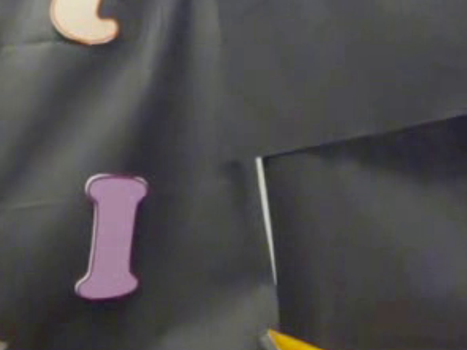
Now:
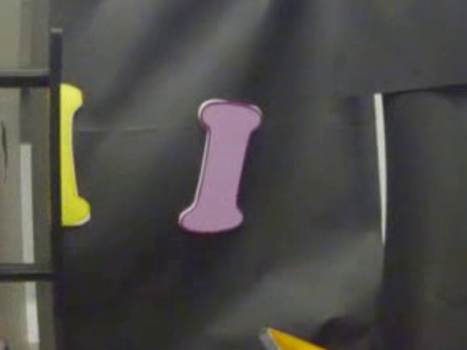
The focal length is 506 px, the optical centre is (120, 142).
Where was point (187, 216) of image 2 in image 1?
[82, 285]
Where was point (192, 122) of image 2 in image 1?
[81, 197]
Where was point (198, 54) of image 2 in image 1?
[84, 130]
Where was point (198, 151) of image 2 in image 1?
[88, 223]
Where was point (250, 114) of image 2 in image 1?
[137, 186]
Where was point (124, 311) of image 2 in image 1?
out of view
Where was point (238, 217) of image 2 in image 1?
[132, 283]
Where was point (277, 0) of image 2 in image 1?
[159, 73]
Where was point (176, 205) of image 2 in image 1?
[71, 275]
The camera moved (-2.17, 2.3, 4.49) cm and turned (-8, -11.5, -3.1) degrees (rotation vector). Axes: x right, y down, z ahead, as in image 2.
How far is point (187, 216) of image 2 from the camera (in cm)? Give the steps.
Same point in image 1: (82, 285)
Lens distortion: too large to triangulate
Depth by eye ≈ 106.0 cm
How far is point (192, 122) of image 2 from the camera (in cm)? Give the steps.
Same point in image 1: (81, 197)
Lens distortion: too large to triangulate
Depth by eye ≈ 105.2 cm
